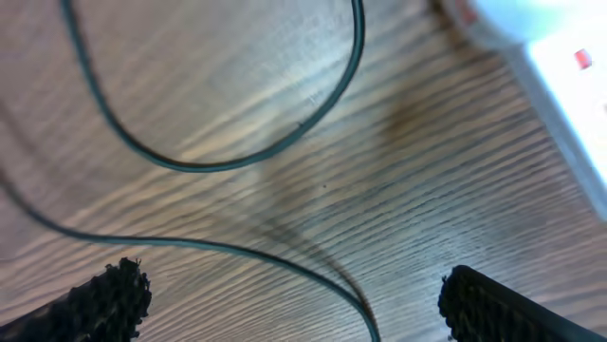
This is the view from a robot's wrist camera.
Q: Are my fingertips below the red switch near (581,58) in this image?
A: yes
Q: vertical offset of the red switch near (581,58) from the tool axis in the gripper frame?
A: 6.2 centimeters up
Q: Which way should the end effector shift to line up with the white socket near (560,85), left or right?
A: right
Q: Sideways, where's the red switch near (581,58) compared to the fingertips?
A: 10.1 centimeters right
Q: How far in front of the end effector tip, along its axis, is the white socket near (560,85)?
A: 4.6 centimeters
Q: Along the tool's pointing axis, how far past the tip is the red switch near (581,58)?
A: 4.5 centimeters
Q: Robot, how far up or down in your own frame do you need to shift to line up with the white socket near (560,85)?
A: 5.2 centimeters up
